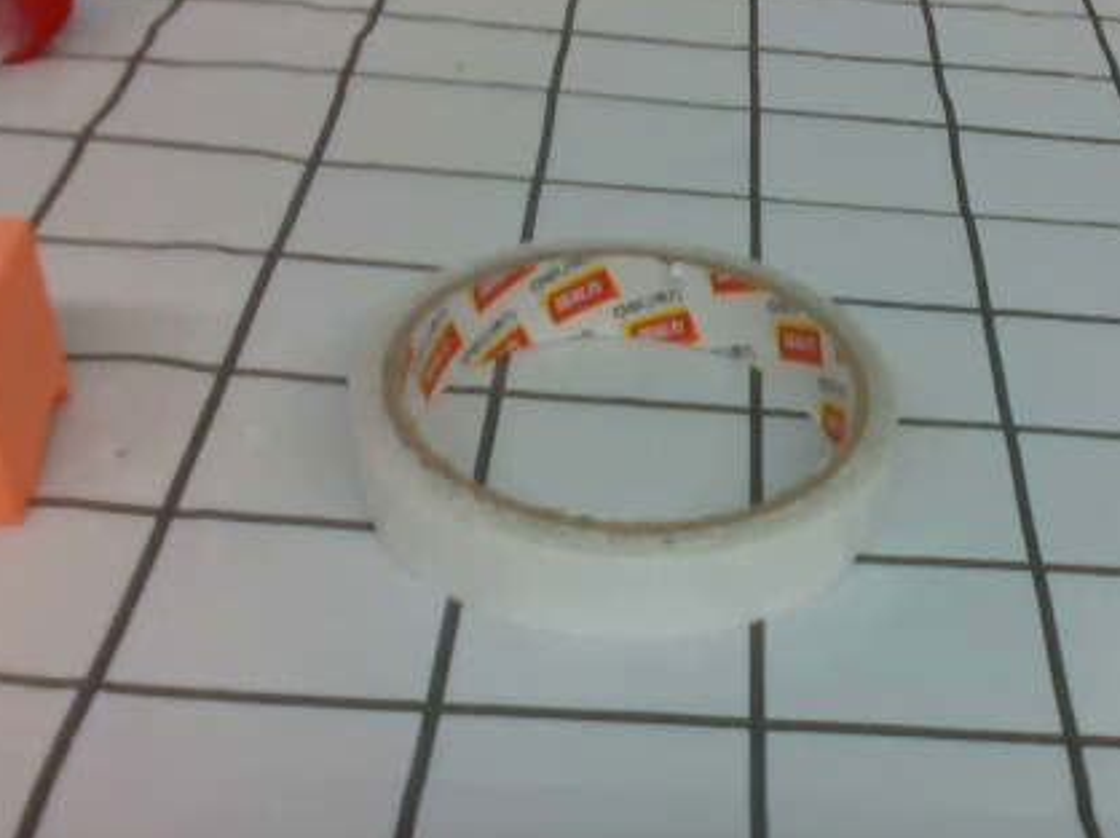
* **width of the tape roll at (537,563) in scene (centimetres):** 9
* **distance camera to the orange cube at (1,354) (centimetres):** 25
